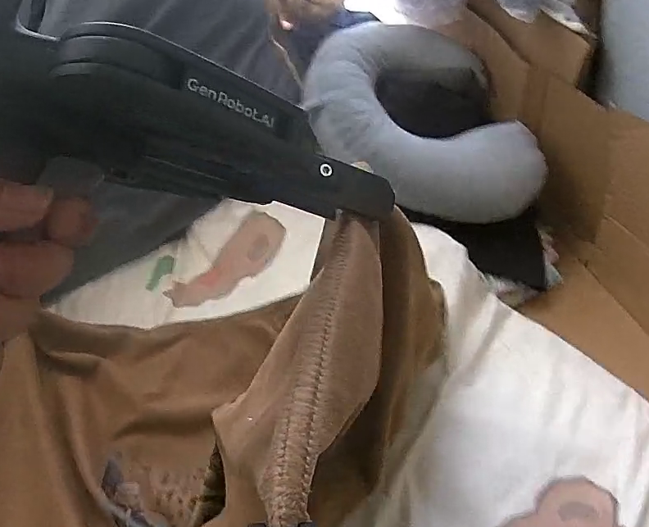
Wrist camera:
**What's the camera's distance to the spot at (x=107, y=74)?
A. 2.6 inches
B. 6.2 inches
C. 4.0 inches**
B

**In terms of distance from the camera, does the spot at (x=93, y=332) exceed the spot at (x=585, y=249)?
A. Yes
B. No**
B

**What's the camera's distance to the spot at (x=394, y=136)?
A. 79.6 inches
B. 45.6 inches
C. 138.7 inches
D. 26.2 inches**
D

**Camera-to-spot at (x=570, y=220) range?
A. 2.9 inches
B. 13.4 inches
C. 28.8 inches
D. 6.3 inches**
C

**Camera-to-spot at (x=338, y=32) range?
A. 60.7 inches
B. 14.3 inches
C. 29.5 inches
D. 6.9 inches**
C

**Tell me how far into the scene the spot at (x=13, y=414) sits, measured from the camera.
A. 11.9 inches
B. 32.7 inches
C. 19.7 inches**
C

